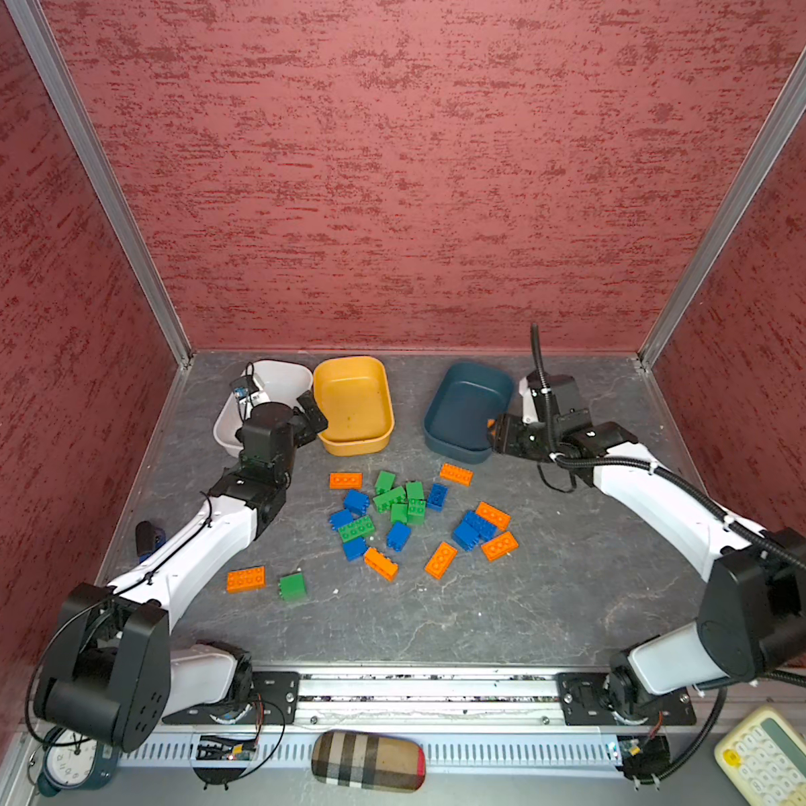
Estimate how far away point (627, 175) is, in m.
0.918
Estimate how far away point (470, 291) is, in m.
1.124
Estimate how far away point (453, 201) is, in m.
0.950
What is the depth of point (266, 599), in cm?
85.6
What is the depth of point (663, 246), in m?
1.042
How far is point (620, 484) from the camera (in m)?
0.582
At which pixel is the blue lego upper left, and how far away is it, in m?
(355, 501), 0.959 m
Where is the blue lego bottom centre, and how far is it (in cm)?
(397, 535), 93.1 cm
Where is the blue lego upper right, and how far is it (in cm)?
(439, 493), 97.6 cm
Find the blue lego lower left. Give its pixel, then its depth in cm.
(352, 551), 90.9 cm
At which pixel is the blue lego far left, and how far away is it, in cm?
(340, 518), 94.0 cm
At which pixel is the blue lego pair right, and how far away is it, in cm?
(472, 530), 91.3 cm
